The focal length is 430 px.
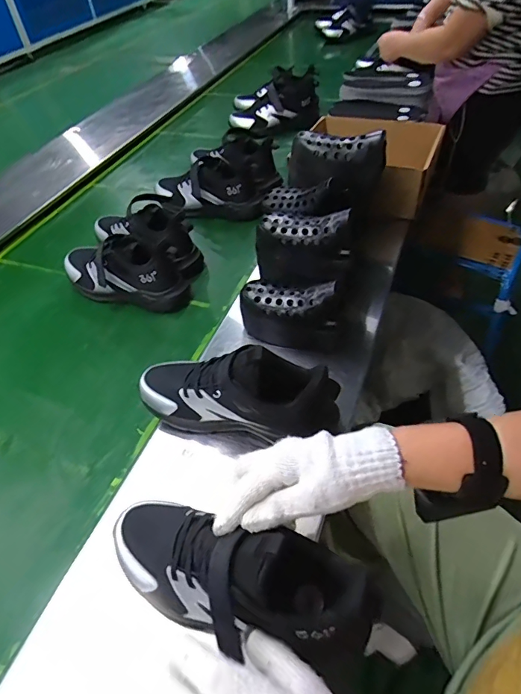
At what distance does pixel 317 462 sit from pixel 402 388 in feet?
2.46

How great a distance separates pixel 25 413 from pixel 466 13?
1.23 metres

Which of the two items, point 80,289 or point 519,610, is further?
point 80,289

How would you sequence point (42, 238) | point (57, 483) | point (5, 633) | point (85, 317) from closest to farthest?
point (5, 633), point (57, 483), point (85, 317), point (42, 238)

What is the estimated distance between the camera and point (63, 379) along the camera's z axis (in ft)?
2.18

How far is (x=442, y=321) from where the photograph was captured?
111.0 cm

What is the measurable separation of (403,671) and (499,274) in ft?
3.20

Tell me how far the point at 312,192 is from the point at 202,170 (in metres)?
0.37

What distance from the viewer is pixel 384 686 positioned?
0.93 metres

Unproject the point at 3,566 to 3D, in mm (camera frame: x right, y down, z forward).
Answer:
(-300, 255, 505)

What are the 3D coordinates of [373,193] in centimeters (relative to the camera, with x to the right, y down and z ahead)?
(19.9, -27.0, 76.4)

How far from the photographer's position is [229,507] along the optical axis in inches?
14.46

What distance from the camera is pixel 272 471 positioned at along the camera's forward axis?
357mm

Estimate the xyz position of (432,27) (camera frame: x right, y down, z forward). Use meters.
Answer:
(0.472, -0.875, 1.188)

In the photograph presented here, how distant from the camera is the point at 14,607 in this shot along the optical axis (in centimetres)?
47.5

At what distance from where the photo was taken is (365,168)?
702mm

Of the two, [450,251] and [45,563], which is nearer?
[45,563]

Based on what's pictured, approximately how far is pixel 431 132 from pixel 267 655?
97.8 centimetres

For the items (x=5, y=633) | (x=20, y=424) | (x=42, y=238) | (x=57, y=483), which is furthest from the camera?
(x=42, y=238)

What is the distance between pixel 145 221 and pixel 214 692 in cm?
69.4

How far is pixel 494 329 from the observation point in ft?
4.71

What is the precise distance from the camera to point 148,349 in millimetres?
721

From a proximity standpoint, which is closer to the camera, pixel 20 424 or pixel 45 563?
pixel 45 563
